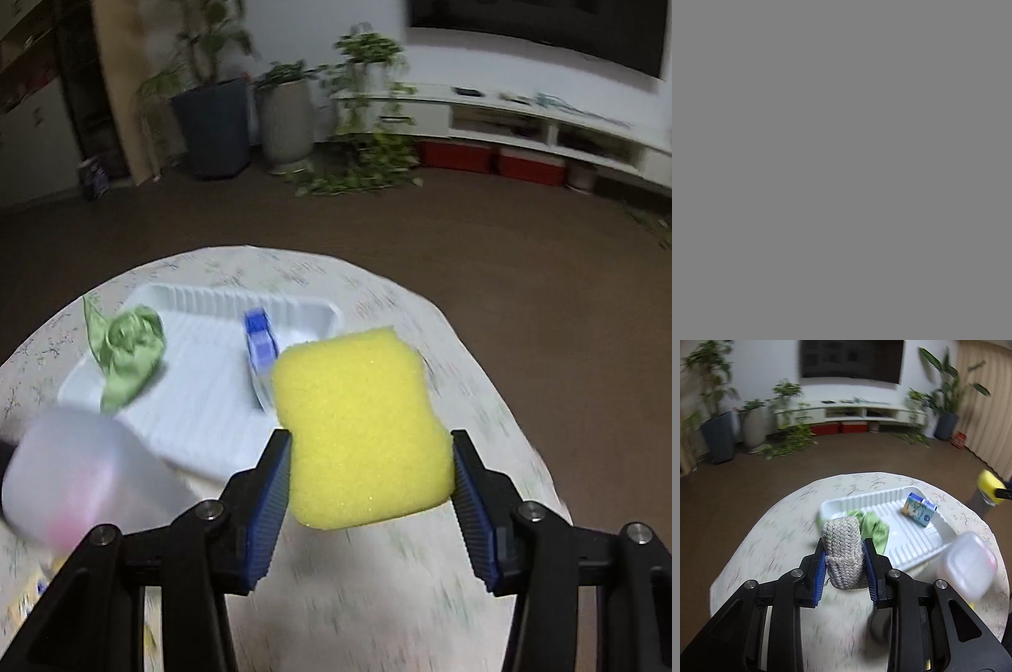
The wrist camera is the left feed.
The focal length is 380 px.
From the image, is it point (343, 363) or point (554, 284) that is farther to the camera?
point (554, 284)

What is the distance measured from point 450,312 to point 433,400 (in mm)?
801

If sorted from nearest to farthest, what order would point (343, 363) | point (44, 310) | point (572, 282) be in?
point (343, 363), point (572, 282), point (44, 310)

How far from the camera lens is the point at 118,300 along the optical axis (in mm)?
477

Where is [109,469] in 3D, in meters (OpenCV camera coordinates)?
(-0.125, 0.071, 0.170)

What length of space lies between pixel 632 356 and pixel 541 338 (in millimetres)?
317

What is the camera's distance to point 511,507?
0.244ft

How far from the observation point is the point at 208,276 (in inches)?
19.11

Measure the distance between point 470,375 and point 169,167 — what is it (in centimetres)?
252.7

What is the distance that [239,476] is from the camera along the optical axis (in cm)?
9.3

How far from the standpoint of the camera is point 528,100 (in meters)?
1.377

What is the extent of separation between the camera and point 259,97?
151.9 centimetres

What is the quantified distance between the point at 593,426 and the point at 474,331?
0.422 m

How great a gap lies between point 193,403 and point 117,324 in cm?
11.2

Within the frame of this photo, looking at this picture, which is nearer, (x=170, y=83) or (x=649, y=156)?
(x=649, y=156)

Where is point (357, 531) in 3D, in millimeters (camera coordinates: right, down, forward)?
(14, 143, 250)

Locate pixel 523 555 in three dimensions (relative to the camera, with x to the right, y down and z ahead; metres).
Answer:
(0.038, 0.046, 0.062)

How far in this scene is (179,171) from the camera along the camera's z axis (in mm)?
2156

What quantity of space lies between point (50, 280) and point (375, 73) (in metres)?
1.862

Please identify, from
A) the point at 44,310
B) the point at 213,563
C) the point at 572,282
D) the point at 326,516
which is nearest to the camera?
the point at 213,563

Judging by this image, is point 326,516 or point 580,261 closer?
point 326,516

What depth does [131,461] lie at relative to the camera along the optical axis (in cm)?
18.7

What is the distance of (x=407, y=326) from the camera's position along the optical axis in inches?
15.17
